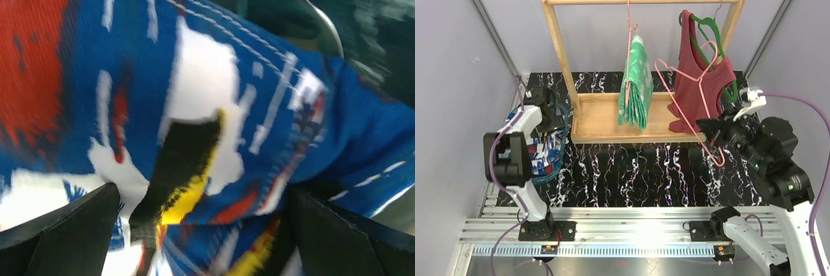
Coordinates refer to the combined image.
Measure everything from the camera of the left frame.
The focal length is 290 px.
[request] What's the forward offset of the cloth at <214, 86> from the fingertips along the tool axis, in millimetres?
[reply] 8 millimetres
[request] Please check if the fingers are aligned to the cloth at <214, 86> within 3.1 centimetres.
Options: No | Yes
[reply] No
